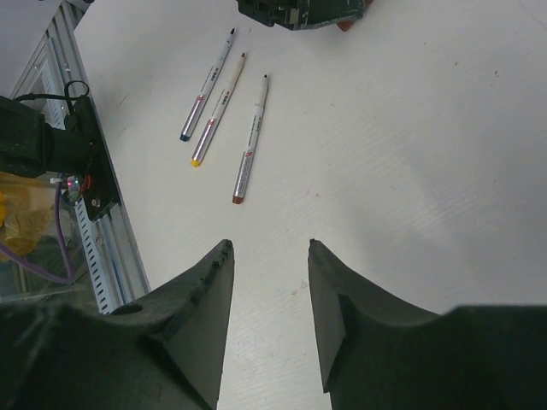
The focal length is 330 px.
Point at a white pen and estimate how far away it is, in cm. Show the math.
Position in the image: (202, 98)
Edges: (183, 140), (233, 29)
Apparent span = sqrt((233 - 183)^2 + (140 - 29)^2) = 122 px
True span ≈ 13.4 cm
Distance from the camera = focal length * true span / apparent span = 330 * 13.4 / 122 = 36.2 cm
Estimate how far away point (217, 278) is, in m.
0.103
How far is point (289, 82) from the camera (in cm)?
31.9
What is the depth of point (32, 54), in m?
0.645
